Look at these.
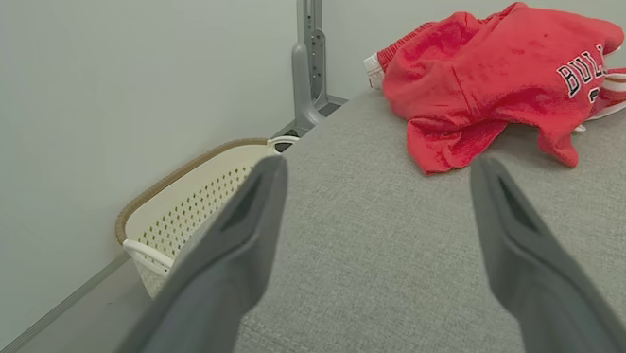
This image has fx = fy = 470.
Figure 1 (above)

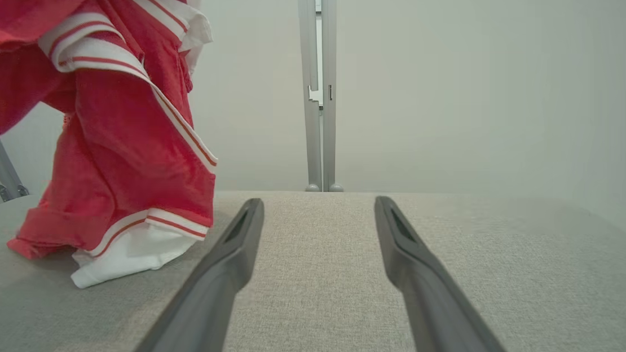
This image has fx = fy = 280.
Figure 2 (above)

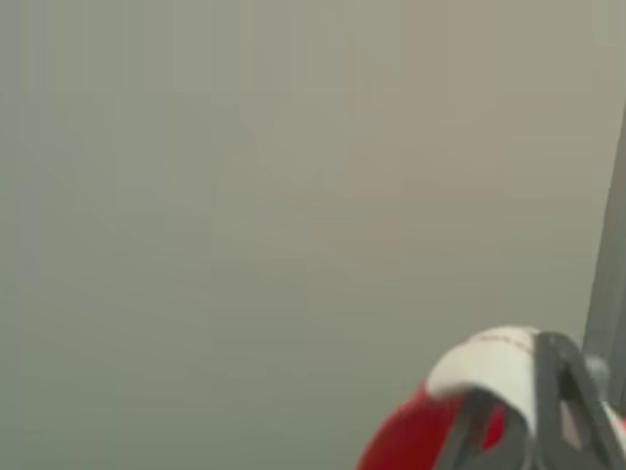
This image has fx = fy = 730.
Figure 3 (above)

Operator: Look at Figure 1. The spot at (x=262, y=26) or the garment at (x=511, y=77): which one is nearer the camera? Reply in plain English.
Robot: The garment at (x=511, y=77), I think.
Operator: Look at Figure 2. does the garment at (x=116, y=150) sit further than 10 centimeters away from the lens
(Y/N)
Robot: Y
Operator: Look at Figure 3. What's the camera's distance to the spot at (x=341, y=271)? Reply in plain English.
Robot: I'd say 49.8 centimeters.
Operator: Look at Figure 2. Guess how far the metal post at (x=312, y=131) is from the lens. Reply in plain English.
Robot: Looks like 71.6 centimeters.
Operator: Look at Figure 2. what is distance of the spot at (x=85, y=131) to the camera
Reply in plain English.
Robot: 23.0 centimeters.
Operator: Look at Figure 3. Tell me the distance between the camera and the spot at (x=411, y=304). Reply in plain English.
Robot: Around 51.2 centimeters.
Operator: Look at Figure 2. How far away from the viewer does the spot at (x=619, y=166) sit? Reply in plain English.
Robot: That's 63.2 centimeters.
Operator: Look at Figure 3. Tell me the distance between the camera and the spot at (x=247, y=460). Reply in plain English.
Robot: Its depth is about 55.5 centimeters.
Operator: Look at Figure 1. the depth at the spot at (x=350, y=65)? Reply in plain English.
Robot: That's 105.4 centimeters.
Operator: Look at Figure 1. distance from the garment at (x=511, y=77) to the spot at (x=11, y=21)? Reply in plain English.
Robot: That's roughly 48.5 centimeters.
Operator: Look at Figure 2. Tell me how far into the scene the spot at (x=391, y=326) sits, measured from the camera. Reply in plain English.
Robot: I'd say 22.6 centimeters.
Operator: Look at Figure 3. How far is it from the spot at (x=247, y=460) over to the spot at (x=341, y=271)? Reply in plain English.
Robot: 16.9 centimeters
